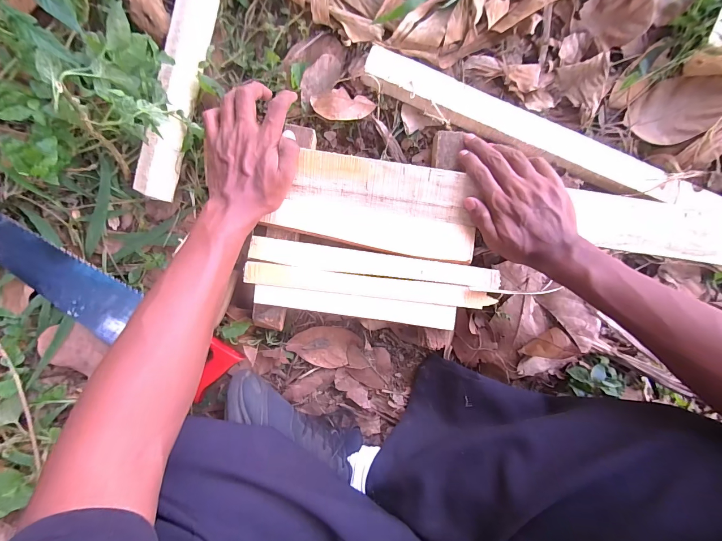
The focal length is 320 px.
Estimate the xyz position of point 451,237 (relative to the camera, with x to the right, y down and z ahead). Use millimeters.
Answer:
(110, -39, 390)

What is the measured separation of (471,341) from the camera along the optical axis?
1.427ft

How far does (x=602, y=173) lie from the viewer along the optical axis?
391 mm

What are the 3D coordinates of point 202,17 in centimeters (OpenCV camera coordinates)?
(-18.9, -30.2, 38.5)

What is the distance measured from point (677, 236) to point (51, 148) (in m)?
0.694

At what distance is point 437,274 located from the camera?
15.37 inches

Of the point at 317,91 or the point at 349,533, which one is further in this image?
the point at 317,91

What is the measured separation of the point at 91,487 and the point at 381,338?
0.321 meters

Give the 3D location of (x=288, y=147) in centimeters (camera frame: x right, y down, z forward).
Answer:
(-7.9, -13.5, 35.6)

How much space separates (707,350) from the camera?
25.0 centimetres

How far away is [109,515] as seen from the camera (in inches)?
7.33

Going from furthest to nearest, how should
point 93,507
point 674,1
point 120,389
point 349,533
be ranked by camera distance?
1. point 674,1
2. point 349,533
3. point 120,389
4. point 93,507

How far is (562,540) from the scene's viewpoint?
28.1 cm

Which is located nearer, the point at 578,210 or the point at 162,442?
the point at 162,442

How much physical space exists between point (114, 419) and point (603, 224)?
0.503 meters

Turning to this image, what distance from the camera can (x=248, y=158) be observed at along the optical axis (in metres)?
0.350

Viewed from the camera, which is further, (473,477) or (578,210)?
(578,210)

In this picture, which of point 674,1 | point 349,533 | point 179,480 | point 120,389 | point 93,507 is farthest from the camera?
point 674,1

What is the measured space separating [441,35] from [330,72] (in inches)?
5.48

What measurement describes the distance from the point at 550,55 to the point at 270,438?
577 millimetres

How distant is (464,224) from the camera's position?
1.270 ft

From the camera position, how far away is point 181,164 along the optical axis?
41.1cm

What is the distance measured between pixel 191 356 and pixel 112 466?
0.084m
